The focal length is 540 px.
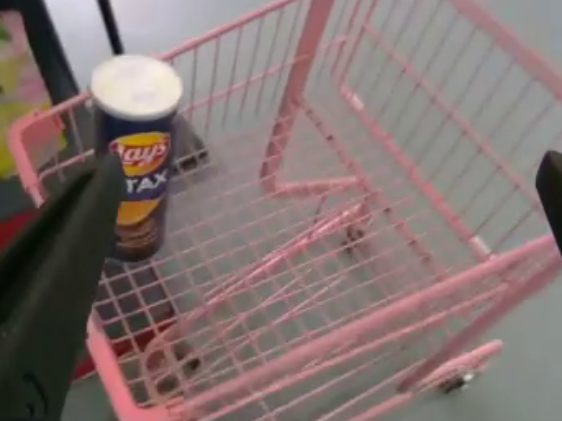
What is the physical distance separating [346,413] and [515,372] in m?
0.364

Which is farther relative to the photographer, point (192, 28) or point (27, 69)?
point (192, 28)

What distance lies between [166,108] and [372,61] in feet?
3.968

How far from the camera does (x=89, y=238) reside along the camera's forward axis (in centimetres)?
10.0

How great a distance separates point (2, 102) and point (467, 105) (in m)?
1.177

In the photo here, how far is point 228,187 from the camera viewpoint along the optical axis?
1.285m

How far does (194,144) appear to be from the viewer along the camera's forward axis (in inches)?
52.79

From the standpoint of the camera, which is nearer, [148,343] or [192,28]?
[148,343]

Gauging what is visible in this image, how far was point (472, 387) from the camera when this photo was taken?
108.8cm

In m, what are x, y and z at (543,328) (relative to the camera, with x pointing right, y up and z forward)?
(0.556, -0.253, 1.156)

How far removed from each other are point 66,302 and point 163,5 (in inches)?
67.64

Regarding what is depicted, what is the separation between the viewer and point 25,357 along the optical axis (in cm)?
7.8

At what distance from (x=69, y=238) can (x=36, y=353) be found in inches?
0.78

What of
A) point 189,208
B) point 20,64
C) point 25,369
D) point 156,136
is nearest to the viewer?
point 25,369

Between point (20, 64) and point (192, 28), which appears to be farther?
point (192, 28)

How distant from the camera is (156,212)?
0.500m

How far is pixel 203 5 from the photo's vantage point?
1654 mm

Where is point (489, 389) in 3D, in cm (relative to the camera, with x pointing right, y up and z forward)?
(41.4, -35.9, 108.9)

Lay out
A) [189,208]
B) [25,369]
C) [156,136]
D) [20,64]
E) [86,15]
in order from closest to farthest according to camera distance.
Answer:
[25,369] < [156,136] < [20,64] < [189,208] < [86,15]

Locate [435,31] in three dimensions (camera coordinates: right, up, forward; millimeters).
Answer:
(449, 521, 1572)

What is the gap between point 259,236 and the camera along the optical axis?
1181 millimetres

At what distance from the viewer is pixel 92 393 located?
1.044 meters

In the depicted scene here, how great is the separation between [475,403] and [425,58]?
918 millimetres
